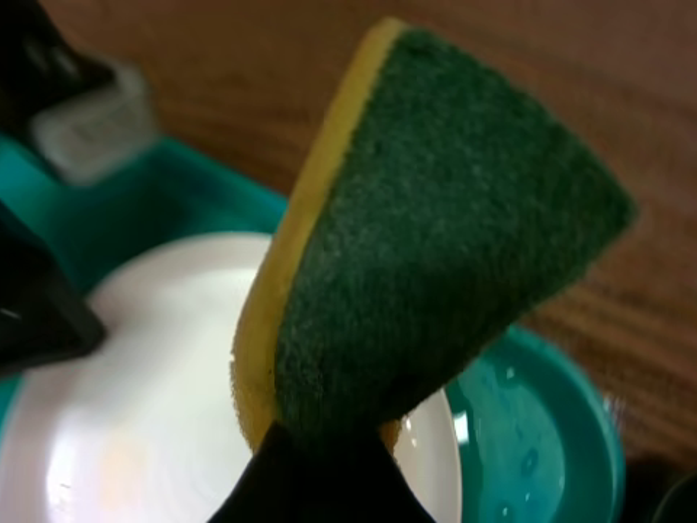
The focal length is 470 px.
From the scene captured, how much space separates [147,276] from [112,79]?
97mm

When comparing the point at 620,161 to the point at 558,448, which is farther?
the point at 620,161

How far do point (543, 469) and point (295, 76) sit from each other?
0.23 m

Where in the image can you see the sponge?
[440,249]

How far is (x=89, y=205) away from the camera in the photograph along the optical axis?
0.826 ft

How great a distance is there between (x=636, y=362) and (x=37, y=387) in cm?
25.4

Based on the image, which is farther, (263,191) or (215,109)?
(215,109)

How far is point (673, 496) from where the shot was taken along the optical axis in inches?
5.46

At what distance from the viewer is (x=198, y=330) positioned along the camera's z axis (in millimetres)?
216

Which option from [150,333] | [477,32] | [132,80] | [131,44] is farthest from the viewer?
[131,44]

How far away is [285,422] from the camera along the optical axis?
8.4cm

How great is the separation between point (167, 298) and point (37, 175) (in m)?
0.13

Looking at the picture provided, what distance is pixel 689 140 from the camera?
21.8 cm

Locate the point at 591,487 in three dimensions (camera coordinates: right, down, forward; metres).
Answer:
(0.084, 0.078, 0.168)

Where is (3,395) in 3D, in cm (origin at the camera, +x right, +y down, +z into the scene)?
(-17.1, 6.7, 22.1)

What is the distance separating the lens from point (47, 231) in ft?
0.82

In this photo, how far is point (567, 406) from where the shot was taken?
0.590 feet

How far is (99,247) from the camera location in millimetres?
242
